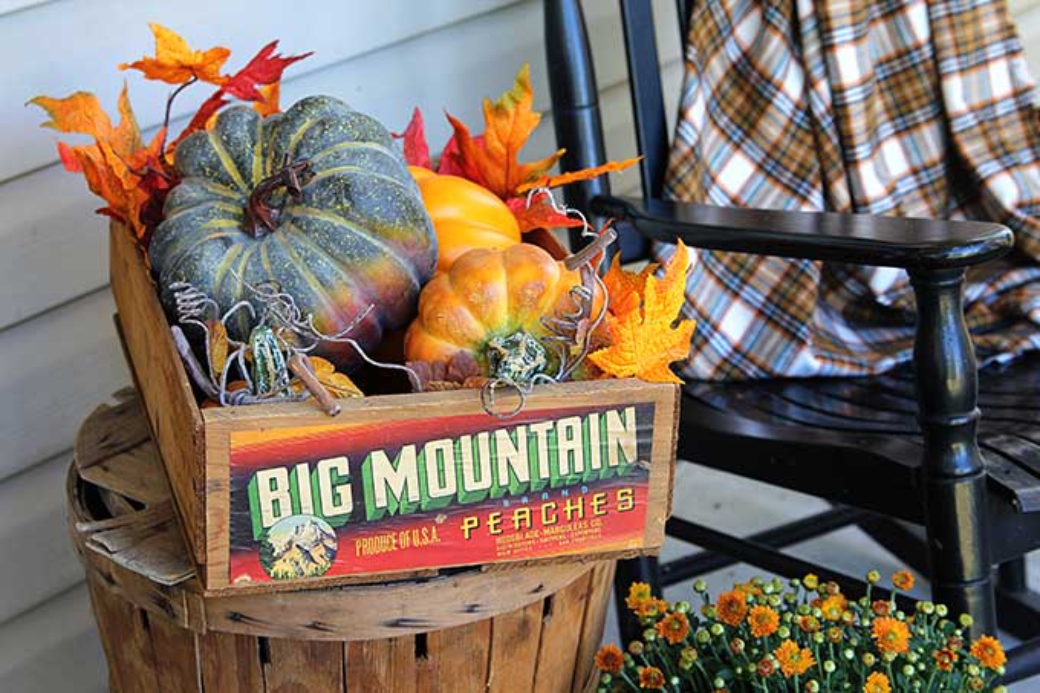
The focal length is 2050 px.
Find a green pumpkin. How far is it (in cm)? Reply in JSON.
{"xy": [299, 219], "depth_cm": 154.0}
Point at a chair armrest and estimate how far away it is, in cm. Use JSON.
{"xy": [814, 233], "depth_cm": 173.7}
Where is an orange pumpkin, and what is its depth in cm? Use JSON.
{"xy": [490, 303], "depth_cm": 149.5}
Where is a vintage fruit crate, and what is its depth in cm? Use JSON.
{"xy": [395, 468], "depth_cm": 143.6}
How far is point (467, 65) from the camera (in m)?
2.260
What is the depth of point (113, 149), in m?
1.700
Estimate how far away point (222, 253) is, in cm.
152.6
